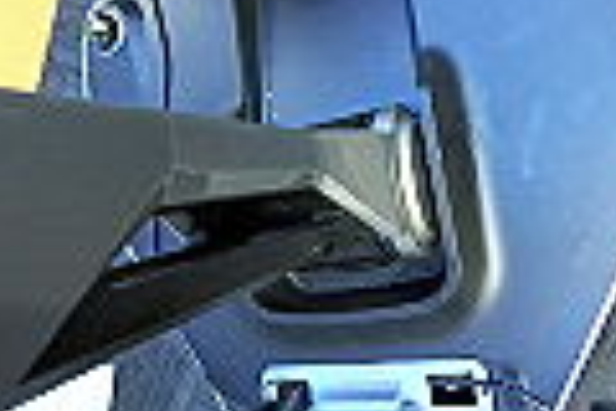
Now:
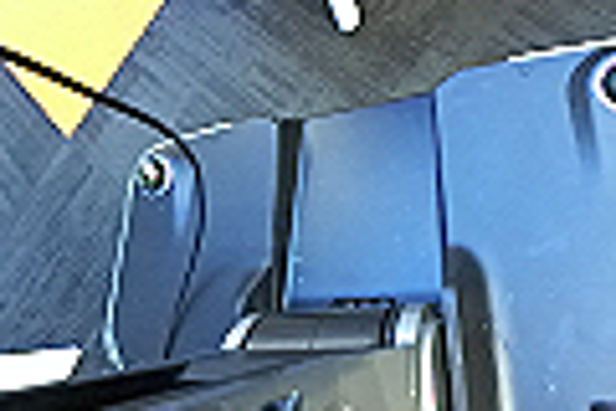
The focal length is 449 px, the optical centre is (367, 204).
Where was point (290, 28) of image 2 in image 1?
out of view
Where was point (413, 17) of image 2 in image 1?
out of view
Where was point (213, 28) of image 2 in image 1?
out of view
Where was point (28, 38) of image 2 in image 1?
out of view
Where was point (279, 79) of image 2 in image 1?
out of view
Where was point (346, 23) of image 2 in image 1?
out of view
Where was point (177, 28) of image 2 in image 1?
out of view
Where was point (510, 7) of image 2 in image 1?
out of view
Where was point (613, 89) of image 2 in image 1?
out of view
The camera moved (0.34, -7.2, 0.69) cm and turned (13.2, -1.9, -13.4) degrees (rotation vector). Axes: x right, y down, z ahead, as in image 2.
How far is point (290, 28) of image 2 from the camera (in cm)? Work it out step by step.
Match in image 1: out of view, so can't triangulate
Depth ≈ 89.1 cm
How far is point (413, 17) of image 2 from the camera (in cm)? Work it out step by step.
Match in image 1: out of view, so can't triangulate
Depth ≈ 80.2 cm
